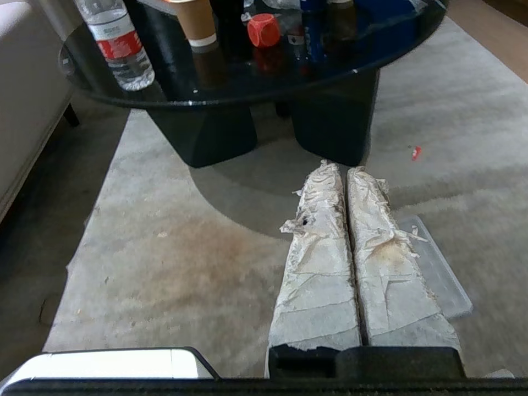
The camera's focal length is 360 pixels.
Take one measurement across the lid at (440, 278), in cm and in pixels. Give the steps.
Physical size ≈ 27.9 cm
Edge pixels: (405, 215), (462, 316)
Size in the image = √((462 - 405)² + (316 - 215)²) = 116 px
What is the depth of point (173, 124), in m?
1.029
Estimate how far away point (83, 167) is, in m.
1.233
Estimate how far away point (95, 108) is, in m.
1.506
